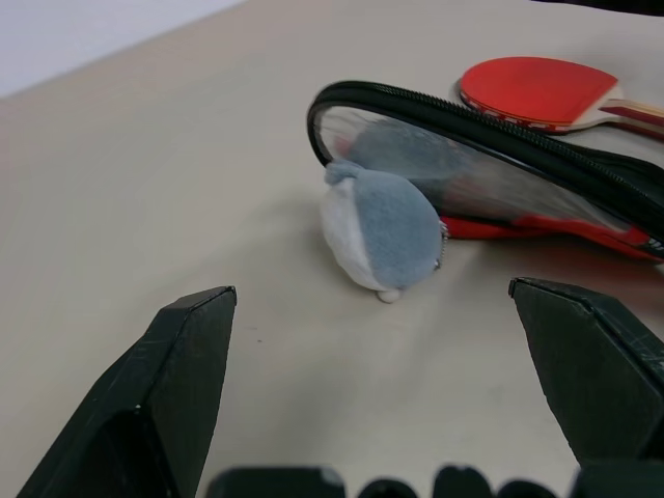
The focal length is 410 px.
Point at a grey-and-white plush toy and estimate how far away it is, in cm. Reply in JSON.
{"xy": [379, 230], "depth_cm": 21.0}
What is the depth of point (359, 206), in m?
0.210
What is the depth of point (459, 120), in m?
0.172
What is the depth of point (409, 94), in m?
0.176
